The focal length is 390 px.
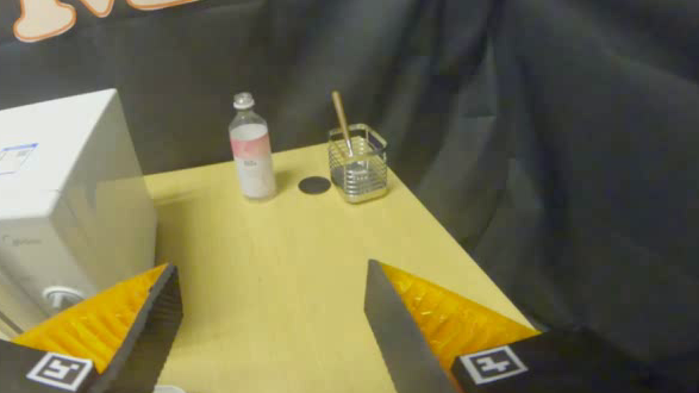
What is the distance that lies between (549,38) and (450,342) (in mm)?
732

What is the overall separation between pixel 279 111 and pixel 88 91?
0.342 metres

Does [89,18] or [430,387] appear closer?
[430,387]

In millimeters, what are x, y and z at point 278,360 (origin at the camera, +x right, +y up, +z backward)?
(-63, -200, -367)

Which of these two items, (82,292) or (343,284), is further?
(343,284)

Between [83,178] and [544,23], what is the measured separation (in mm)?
786

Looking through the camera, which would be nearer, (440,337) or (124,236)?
(440,337)

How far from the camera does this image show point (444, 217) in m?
0.960

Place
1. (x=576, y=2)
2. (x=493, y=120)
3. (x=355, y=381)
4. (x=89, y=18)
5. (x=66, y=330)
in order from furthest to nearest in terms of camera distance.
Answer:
(x=493, y=120) > (x=576, y=2) > (x=89, y=18) > (x=355, y=381) > (x=66, y=330)

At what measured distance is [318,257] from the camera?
49.9 cm

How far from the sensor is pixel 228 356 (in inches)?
14.39

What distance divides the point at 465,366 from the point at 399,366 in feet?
0.116

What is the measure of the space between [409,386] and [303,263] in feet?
1.299

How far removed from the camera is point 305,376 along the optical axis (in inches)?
13.80

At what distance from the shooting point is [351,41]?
2.009 feet

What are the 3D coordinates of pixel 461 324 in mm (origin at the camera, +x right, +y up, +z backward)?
(35, -45, -108)

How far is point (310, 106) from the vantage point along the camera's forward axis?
670 mm

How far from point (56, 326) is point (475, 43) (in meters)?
0.818

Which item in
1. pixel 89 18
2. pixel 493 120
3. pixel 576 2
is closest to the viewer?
pixel 89 18

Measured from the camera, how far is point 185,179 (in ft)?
2.121

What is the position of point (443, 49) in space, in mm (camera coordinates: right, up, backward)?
(200, 318, -698)

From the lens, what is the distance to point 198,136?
2.070 ft

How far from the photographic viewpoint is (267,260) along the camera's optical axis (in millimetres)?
494
